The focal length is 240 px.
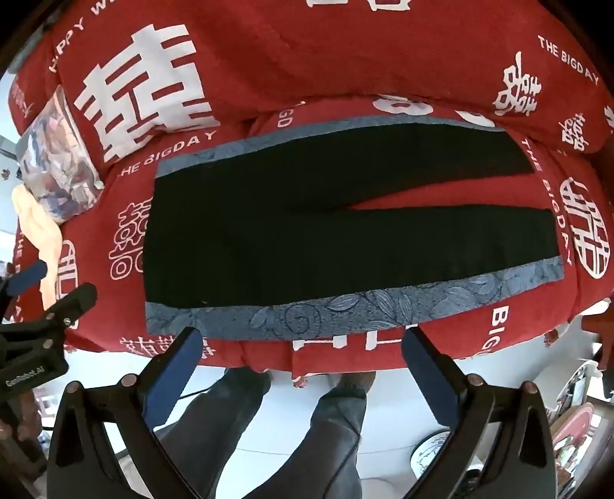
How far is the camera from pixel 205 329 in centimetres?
33.6

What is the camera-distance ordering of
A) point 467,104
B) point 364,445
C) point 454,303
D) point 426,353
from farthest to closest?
1. point 364,445
2. point 467,104
3. point 454,303
4. point 426,353

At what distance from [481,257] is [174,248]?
19.41 inches

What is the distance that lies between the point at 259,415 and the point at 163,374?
0.85 meters

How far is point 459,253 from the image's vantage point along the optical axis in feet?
0.94

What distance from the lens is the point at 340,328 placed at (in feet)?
1.01

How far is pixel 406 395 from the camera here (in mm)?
678

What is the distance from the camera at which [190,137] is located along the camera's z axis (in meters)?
0.44

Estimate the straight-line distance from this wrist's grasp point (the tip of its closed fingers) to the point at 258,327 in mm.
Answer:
216

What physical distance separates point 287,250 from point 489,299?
318 mm

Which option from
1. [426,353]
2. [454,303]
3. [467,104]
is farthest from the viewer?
[467,104]

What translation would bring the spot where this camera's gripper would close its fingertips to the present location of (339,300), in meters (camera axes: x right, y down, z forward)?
(0.051, 0.016, 0.180)

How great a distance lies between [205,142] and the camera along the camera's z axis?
436mm

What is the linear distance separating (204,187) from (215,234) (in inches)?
3.98

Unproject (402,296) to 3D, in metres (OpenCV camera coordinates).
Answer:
(0.138, 0.048, 0.295)

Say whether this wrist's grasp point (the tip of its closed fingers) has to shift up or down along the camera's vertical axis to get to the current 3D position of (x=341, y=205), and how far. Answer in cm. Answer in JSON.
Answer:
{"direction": "up", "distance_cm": 11.8}

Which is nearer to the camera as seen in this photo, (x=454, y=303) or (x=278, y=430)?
(x=454, y=303)

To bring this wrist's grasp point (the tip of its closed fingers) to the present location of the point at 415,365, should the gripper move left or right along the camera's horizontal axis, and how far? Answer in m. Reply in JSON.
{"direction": "right", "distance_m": 0.053}

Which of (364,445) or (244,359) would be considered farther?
(364,445)

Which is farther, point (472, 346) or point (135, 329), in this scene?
point (135, 329)

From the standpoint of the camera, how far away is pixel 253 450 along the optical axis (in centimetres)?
70.9

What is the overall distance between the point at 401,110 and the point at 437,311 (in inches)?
15.32

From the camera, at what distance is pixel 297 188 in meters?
0.35

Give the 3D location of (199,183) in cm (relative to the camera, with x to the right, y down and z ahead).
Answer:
(-18.5, -14.1, 38.6)

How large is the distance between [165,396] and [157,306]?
34.4cm

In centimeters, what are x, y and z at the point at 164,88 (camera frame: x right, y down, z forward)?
(-27.4, -34.7, 31.6)

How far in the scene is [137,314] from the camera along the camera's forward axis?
37.0 cm
